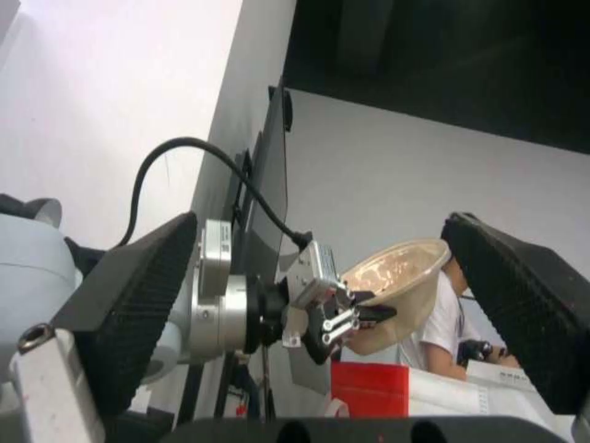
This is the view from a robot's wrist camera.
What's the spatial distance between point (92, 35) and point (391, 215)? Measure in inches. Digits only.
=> 109.1
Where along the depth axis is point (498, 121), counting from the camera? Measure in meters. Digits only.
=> 3.486
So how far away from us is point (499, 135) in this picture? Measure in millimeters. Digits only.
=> 3484
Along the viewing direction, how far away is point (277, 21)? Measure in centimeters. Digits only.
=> 193.7
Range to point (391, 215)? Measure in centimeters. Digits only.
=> 319.6
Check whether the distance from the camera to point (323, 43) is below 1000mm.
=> No.
